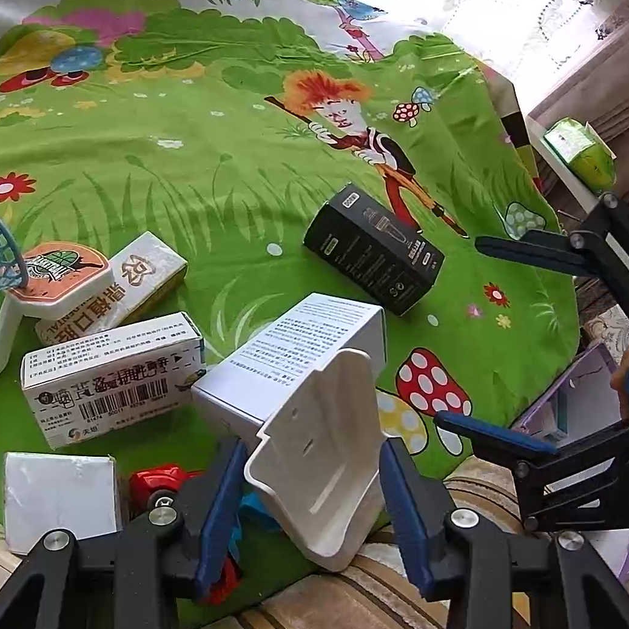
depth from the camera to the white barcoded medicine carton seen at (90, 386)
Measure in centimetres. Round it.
12 centimetres
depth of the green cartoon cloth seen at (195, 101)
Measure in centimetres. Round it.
28 centimetres
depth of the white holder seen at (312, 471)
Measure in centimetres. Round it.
14 centimetres
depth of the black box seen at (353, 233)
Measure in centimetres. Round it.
22 centimetres
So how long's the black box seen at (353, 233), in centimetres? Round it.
8 centimetres
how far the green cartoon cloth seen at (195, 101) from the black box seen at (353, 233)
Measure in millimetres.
214 millimetres
